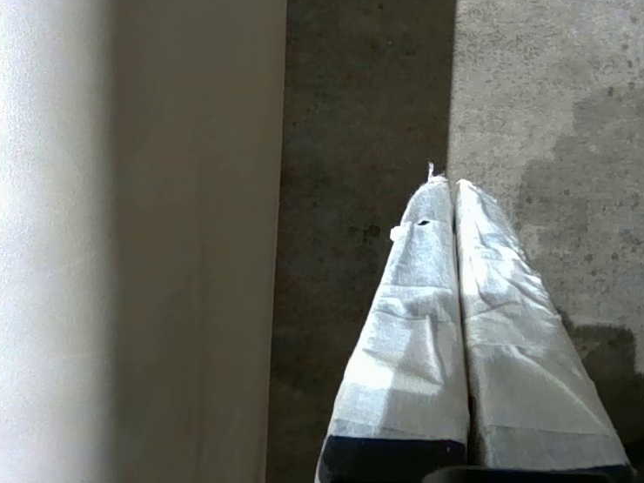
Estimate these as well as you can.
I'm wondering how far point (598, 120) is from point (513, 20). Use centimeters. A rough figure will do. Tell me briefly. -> roughly 13 centimeters
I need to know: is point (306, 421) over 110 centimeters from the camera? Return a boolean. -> False
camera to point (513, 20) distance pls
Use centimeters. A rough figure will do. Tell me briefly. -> Maybe 52 centimeters.
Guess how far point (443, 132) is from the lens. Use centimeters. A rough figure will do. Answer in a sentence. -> It's 54 centimeters away.
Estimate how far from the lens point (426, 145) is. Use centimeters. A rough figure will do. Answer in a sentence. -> It's 55 centimeters away.
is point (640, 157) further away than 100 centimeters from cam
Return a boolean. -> False
